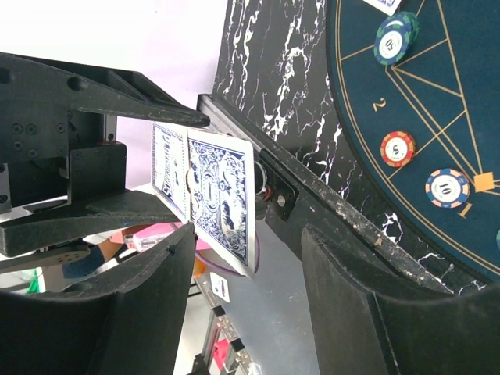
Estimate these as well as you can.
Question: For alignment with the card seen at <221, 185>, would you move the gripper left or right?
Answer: Left

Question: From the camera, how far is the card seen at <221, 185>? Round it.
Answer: 0.15 m

